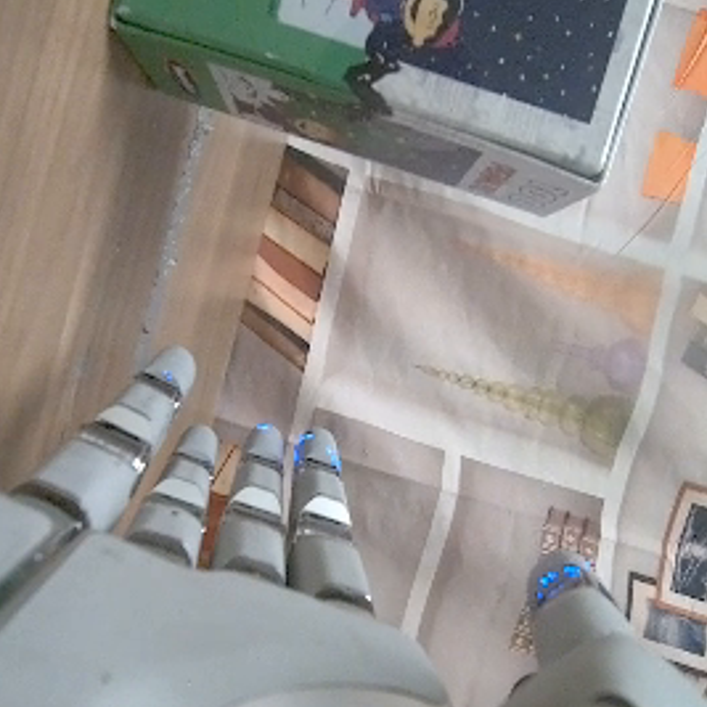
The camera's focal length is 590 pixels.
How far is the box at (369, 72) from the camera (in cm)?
18.5
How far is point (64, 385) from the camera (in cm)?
20.7
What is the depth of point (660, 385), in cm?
55.2
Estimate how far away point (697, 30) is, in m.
0.53
